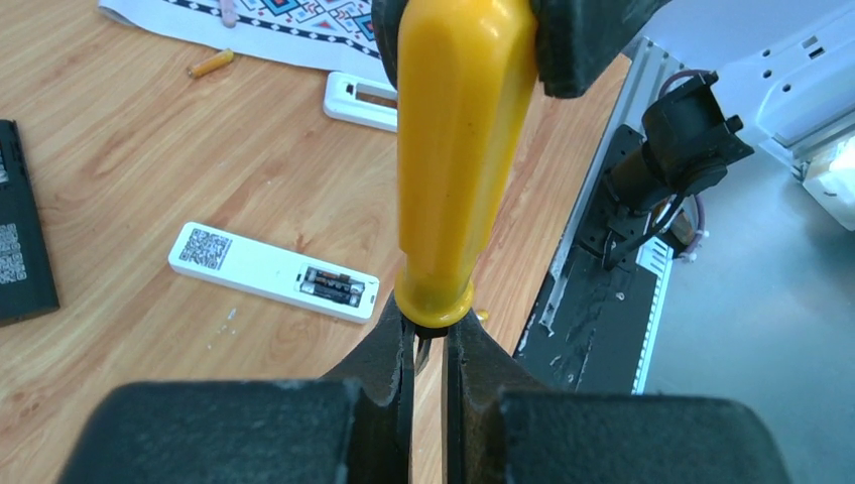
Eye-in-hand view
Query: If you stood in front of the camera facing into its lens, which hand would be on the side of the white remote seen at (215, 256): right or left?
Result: right
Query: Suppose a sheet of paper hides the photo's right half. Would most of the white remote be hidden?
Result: no
